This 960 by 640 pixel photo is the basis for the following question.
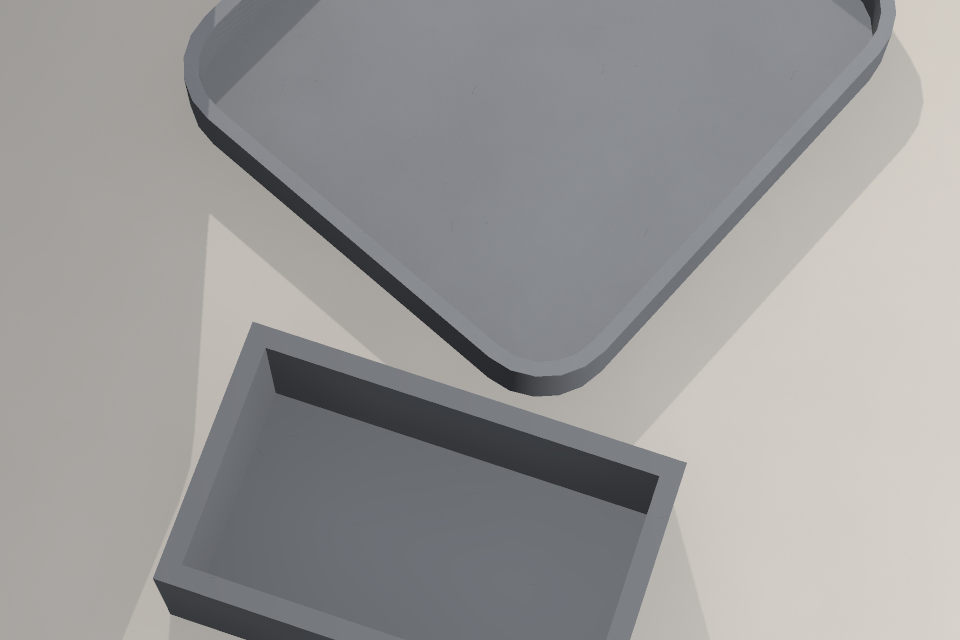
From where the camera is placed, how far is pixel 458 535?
31.54 inches

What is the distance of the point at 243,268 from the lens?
0.833 meters

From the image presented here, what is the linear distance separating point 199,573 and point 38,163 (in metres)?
0.173

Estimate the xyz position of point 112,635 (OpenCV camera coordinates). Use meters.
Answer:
(-0.116, 0.100, 0.792)

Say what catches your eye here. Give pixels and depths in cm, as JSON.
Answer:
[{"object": "tray", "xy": [406, 511], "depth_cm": 80.3}]

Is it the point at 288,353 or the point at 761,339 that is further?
the point at 761,339

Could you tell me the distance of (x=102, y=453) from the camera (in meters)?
0.812

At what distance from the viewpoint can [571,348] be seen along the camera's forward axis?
822 mm

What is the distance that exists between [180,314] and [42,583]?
9.9cm

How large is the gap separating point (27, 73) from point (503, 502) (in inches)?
8.73

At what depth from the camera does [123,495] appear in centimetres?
80.7

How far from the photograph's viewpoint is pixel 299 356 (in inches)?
30.36

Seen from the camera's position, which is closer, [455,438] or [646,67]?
[455,438]

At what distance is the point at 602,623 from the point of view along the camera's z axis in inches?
31.19

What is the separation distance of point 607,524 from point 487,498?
0.039 metres

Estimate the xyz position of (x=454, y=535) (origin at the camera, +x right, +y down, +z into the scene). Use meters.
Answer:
(-0.008, 0.069, 0.801)

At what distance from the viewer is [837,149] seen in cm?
84.9

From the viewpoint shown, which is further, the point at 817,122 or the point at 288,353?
the point at 817,122
